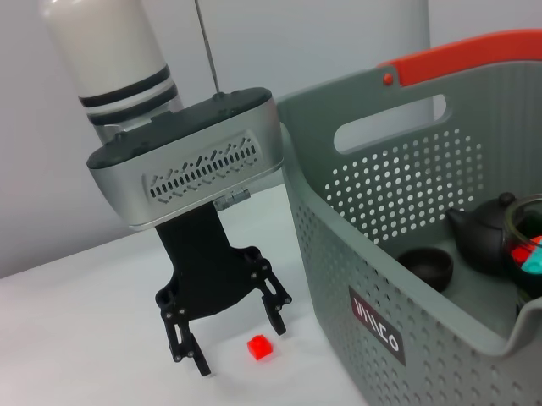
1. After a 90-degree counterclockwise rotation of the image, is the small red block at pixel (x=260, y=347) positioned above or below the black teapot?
Below.
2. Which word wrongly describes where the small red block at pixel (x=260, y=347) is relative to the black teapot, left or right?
Right.
